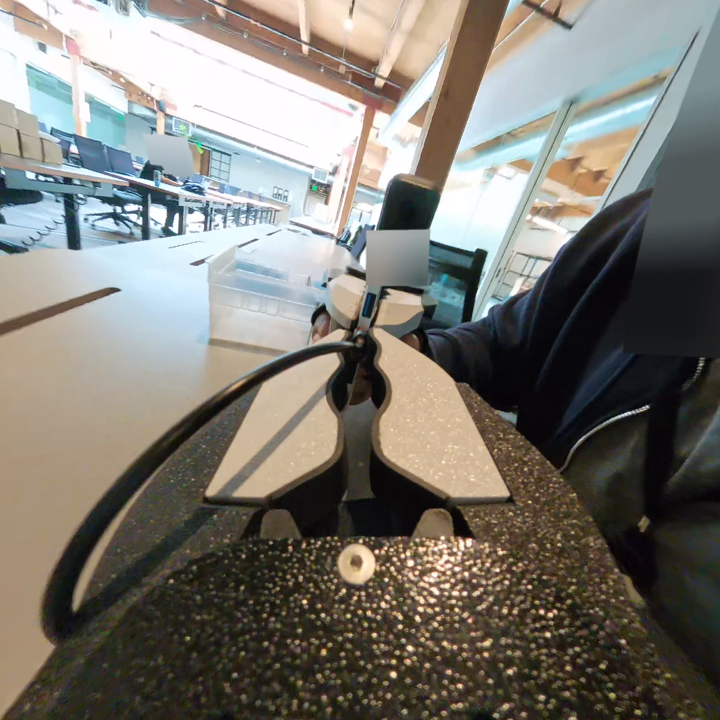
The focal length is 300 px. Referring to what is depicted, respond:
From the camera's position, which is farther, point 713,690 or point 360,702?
point 713,690

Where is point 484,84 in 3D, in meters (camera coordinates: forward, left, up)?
(3.951, -1.626, 3.598)

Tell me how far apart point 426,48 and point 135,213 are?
474.2cm

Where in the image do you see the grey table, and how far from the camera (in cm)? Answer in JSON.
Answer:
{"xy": [97, 370], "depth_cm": 28.8}

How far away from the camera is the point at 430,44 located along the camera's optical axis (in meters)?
4.141

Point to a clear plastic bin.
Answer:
(265, 296)

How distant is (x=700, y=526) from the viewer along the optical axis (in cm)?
22.2

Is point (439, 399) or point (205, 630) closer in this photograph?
point (205, 630)

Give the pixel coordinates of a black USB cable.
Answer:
(303, 350)

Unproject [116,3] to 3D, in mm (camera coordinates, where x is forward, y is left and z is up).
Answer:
(3857, 3105, 4555)

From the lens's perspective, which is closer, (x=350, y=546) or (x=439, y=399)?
(x=350, y=546)

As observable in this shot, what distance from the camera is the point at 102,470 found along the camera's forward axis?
7.90 inches

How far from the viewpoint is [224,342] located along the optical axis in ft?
1.360

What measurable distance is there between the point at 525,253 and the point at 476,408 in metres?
4.925

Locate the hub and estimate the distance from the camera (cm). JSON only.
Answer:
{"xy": [367, 311], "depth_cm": 16.0}

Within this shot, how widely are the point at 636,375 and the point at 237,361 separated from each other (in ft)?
1.376

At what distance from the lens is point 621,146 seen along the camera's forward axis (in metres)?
3.279

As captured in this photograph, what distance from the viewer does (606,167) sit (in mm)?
3592

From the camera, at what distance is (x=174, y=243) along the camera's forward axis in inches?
35.42

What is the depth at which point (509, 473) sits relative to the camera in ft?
0.220

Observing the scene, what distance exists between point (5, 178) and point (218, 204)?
3.771m
